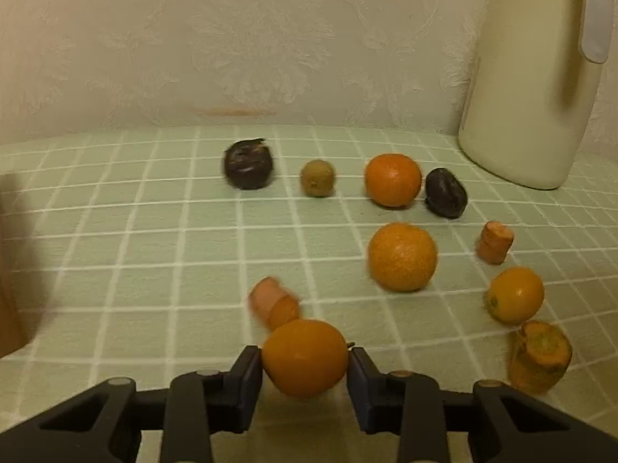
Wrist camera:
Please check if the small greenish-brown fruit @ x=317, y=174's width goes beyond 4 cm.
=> No.
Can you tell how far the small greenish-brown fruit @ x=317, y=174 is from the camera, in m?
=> Close to 0.280 m.
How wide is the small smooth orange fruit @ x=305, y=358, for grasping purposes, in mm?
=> I'd say 30 mm.
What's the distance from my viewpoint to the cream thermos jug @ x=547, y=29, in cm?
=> Approximately 26.1 cm.
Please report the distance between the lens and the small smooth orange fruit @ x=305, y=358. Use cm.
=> 13.7 cm from the camera.
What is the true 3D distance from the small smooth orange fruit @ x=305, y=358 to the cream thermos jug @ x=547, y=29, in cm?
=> About 33.7 cm apart.
